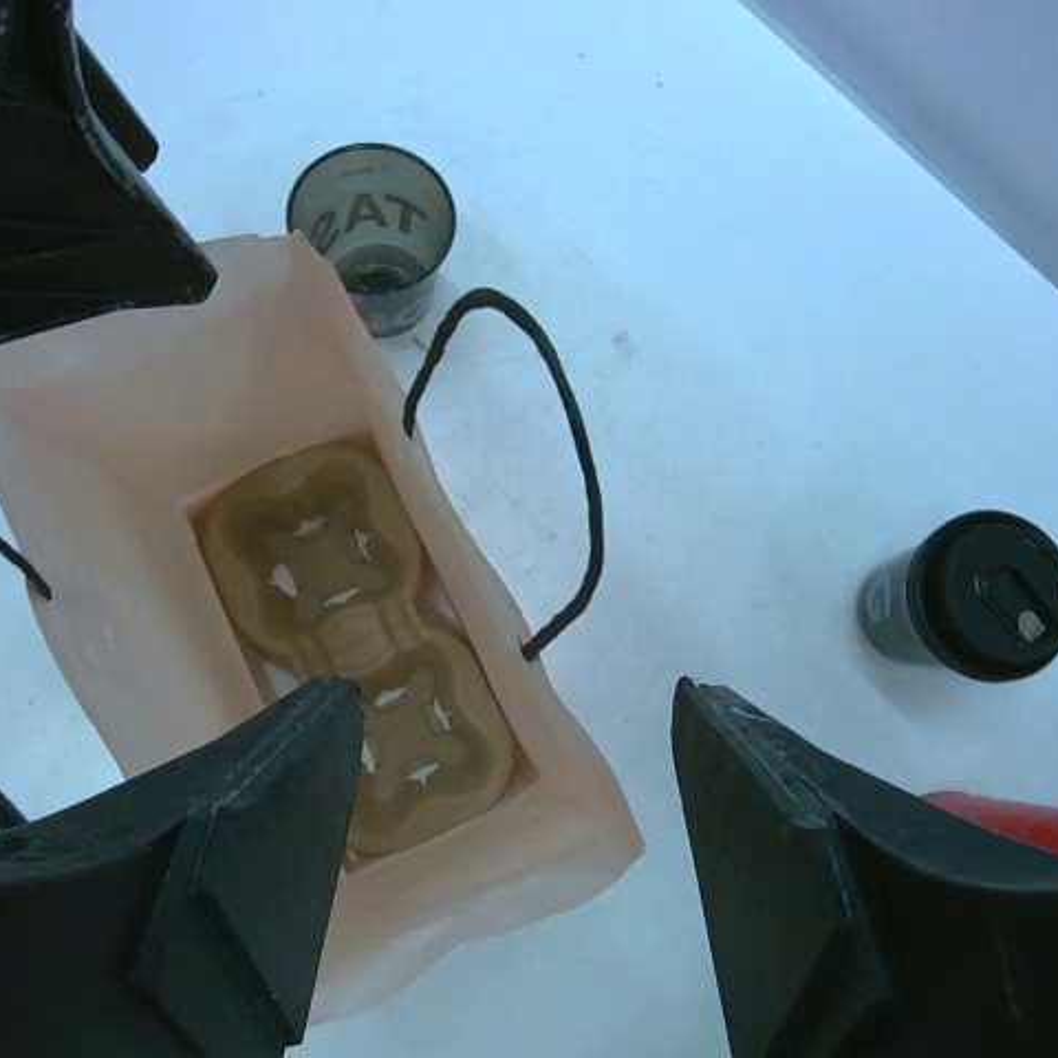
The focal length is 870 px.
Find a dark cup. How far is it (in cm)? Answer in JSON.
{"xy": [369, 203], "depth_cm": 50.3}
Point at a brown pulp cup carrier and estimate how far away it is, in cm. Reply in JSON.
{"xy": [314, 556], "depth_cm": 49.1}
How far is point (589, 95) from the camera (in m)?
0.59
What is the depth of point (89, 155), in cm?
18.4
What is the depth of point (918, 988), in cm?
5.9
